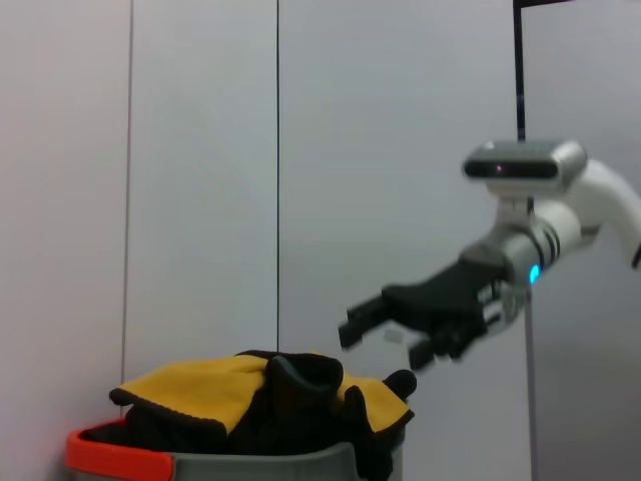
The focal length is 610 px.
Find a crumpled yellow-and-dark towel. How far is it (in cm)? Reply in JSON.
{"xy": [262, 404], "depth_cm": 57.3}
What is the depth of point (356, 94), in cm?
101.1
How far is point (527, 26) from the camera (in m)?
1.095
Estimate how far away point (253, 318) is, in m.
0.922
